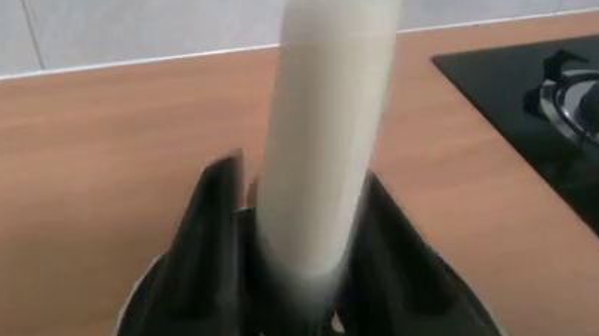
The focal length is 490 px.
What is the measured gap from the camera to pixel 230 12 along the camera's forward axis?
0.608 m

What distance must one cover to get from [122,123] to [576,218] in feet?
1.503

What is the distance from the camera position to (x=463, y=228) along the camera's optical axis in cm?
42.5

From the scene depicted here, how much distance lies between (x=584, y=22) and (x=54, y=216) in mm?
761

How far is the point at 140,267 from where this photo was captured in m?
0.393

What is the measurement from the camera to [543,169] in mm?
493

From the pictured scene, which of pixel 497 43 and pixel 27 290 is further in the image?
pixel 497 43

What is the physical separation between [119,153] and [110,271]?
0.144 meters

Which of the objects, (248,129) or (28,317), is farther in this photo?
(248,129)

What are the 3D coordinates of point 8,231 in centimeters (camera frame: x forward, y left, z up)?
(39.3, 25.4, -5.5)

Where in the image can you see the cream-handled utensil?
(326, 116)

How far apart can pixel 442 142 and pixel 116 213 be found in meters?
0.326

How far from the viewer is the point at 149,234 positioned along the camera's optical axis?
41.8cm

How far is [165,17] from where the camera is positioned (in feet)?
1.902

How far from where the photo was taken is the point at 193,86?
0.583 meters

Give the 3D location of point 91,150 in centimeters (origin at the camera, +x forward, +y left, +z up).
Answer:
(47.9, 21.5, 1.9)

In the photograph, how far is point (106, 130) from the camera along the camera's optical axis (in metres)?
0.504

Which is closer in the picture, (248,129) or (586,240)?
(586,240)
